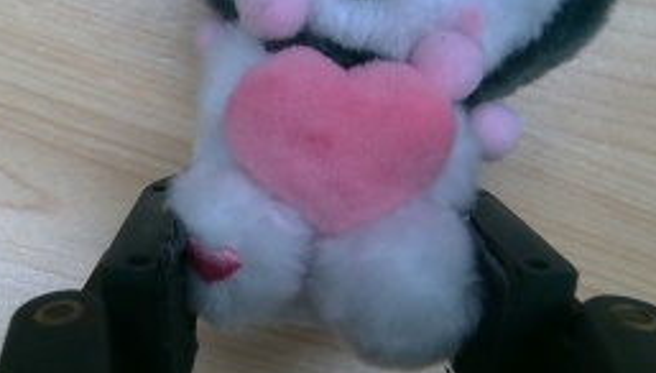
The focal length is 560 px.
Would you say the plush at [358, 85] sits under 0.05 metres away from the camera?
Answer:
no
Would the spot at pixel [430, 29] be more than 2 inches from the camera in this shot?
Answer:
yes
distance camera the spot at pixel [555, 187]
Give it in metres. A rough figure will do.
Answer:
0.14
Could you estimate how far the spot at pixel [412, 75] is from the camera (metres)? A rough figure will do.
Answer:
0.07
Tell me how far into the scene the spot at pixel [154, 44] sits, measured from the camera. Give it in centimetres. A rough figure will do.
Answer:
12
